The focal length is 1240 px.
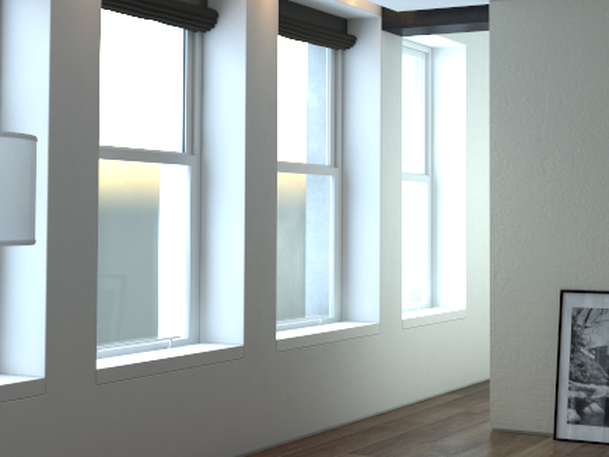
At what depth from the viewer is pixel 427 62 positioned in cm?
1107

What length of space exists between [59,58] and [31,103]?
0.26 metres

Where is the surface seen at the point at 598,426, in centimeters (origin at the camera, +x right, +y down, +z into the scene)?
(191, 128, 816)

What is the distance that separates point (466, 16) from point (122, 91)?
9.95ft

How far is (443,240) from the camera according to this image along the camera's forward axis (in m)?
11.1

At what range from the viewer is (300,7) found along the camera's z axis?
887cm

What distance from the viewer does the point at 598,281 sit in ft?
27.3

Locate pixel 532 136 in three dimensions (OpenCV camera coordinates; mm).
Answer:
(1572, -633, 8528)

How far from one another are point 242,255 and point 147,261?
2.09 feet

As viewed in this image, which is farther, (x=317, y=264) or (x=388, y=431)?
(x=317, y=264)

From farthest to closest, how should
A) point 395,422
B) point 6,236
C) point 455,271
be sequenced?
point 455,271 → point 395,422 → point 6,236

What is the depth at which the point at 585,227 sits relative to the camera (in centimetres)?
836

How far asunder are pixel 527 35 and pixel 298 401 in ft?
9.67

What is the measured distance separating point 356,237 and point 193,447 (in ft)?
9.10

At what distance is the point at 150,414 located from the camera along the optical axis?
6836mm

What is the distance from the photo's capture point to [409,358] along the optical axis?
9.88 m

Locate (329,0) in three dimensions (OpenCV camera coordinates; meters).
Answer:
(0.18, -1.61, 8.72)

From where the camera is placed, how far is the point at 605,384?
8.18 m

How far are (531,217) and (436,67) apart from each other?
2.92 meters

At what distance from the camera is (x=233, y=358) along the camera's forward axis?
7.58 meters

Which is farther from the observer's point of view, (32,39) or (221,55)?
(221,55)

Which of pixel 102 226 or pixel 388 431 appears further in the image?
pixel 388 431

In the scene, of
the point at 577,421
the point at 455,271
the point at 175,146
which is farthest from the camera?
the point at 455,271
